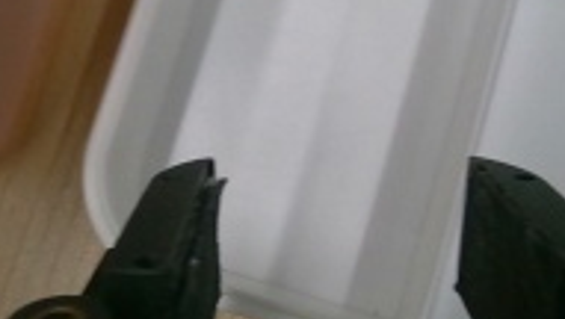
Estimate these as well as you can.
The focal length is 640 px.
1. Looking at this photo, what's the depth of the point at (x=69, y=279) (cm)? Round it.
16 cm.
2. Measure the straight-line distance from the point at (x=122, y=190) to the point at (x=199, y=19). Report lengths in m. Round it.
0.05 m.
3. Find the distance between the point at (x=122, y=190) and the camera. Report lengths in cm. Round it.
14 cm.
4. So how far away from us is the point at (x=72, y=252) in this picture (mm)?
163 mm.
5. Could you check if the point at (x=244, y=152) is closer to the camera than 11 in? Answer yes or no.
Yes.
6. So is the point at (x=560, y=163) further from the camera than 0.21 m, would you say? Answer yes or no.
No.
